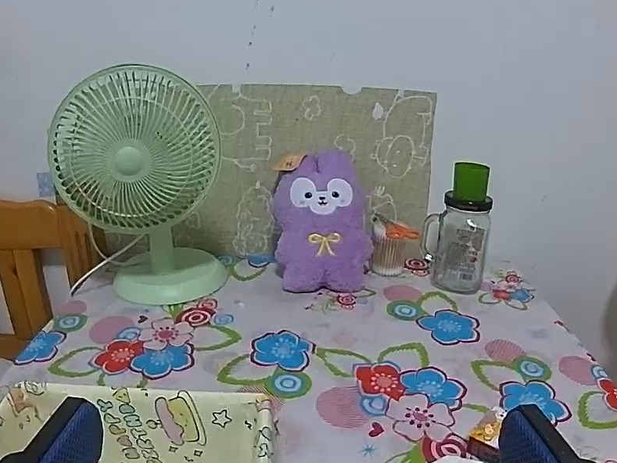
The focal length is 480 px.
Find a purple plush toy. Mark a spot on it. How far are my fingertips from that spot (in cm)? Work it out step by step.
Where the fingertips would meet: at (297, 389), depth: about 13.1 cm
Purple plush toy: at (317, 202), depth: about 69.6 cm
Ahead = object depth - fingertip depth = 69.6 - 13.1 = 56.5 cm
Right of the fingertips: about 2.8 cm
Down from the fingertips: about -12.4 cm
Total distance = sqrt(ahead^2 + right^2 + down^2) = sqrt(56.5^2 + 2.8^2 + (-12.4)^2) = 57.9 cm
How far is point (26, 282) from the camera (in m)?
0.82
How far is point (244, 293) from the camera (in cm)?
69.2
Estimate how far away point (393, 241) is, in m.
0.72
